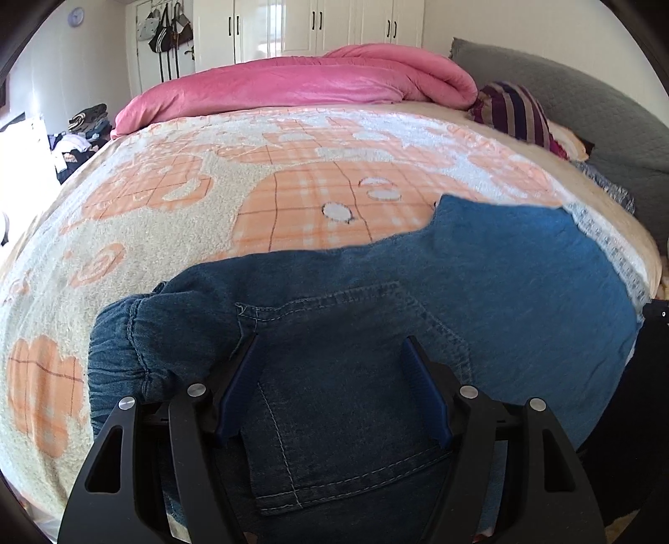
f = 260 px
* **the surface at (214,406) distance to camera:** 6.4cm
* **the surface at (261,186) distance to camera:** 25.1cm
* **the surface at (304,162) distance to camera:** 29.8cm
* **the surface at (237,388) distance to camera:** 7.7cm
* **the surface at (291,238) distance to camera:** 19.4cm
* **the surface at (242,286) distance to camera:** 13.0cm
